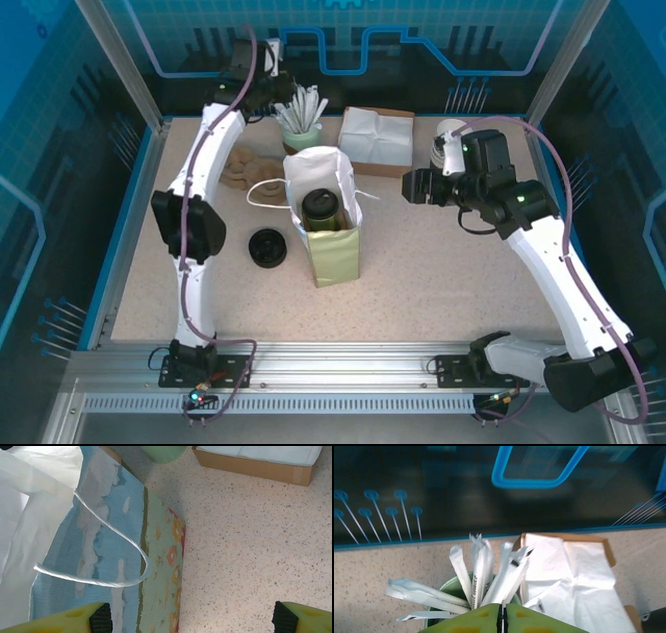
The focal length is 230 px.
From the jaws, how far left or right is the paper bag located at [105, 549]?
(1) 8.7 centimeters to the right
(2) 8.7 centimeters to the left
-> (2) 8.7 centimeters to the left
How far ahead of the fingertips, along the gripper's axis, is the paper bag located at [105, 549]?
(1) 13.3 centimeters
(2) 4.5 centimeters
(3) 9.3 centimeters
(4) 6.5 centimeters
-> (1) 13.3 centimeters
